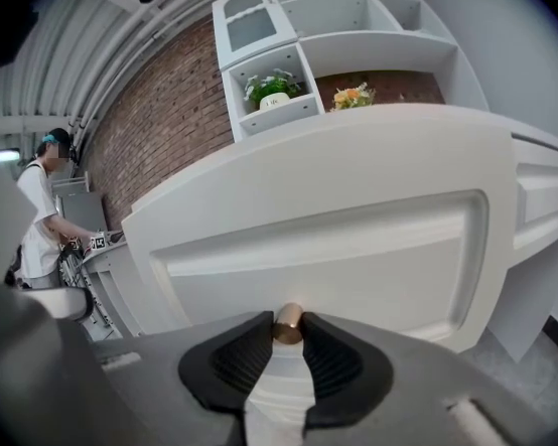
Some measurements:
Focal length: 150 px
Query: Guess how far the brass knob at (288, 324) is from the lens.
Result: 8.5 centimeters
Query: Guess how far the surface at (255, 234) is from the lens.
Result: 10.5 centimeters
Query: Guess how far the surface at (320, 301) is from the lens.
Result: 9.5 centimeters
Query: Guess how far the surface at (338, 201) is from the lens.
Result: 8.2 centimeters
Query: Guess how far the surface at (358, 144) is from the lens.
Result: 7.2 centimeters
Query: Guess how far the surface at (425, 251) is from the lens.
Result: 7.3 centimeters
